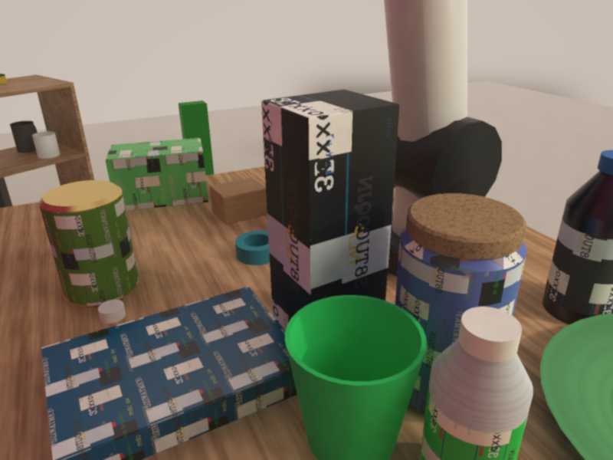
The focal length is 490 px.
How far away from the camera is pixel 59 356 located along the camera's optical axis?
387 mm

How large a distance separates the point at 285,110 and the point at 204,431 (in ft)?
0.763

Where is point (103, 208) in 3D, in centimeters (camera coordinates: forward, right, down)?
(45.3, -18.8, -2.0)

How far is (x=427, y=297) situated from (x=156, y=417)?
19.7 cm

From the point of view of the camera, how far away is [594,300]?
436 millimetres

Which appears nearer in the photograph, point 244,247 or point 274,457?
point 274,457

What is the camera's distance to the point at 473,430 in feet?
0.849

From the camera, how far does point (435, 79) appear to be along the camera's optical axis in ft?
1.456

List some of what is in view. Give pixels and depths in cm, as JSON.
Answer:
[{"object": "bottle", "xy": [478, 392], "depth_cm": 25.4}, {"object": "box", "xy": [158, 172], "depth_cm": 68.9}, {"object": "cap", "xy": [112, 311], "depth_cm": 46.3}, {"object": "can", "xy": [90, 241], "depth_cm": 45.7}]

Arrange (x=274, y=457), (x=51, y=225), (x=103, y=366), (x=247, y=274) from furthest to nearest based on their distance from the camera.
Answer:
(x=247, y=274)
(x=51, y=225)
(x=103, y=366)
(x=274, y=457)

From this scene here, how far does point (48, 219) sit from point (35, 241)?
0.204 meters

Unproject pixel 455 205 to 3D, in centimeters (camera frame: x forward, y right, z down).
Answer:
(33.7, 10.2, -1.7)

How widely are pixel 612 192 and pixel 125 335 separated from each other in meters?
0.421

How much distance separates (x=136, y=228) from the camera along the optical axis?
65.1 centimetres

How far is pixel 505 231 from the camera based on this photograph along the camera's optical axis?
301mm

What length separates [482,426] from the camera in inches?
10.08

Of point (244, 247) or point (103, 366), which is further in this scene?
point (244, 247)

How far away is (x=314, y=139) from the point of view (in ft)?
1.048
